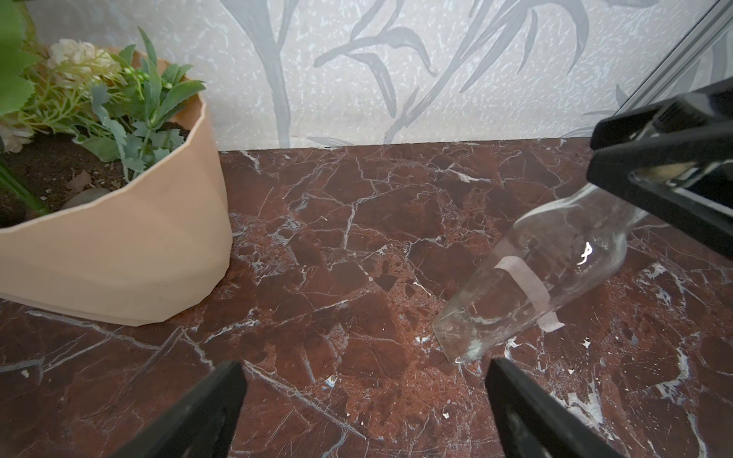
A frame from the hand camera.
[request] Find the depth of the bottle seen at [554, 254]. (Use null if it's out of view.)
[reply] 15.2 cm.
